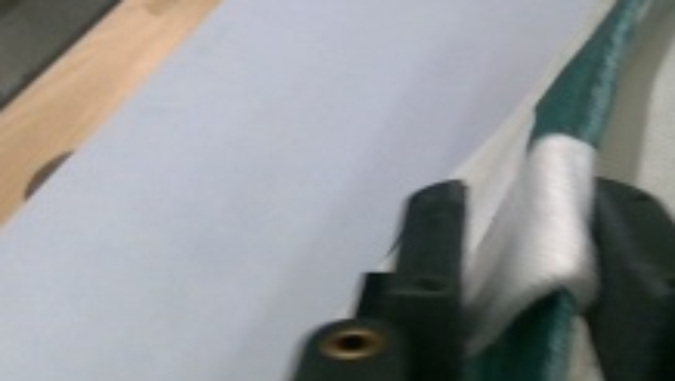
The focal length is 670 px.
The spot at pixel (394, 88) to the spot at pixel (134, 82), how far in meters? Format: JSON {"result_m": 0.178}
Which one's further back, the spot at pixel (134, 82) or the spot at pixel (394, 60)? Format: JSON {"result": "spot at pixel (134, 82)"}
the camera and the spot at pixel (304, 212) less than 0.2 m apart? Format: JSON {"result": false}
